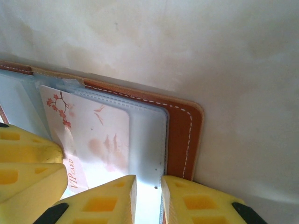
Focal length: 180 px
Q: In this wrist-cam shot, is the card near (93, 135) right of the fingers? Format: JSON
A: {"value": false}
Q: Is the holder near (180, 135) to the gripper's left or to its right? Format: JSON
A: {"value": "right"}
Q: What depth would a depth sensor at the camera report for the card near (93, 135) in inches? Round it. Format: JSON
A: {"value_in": 4}
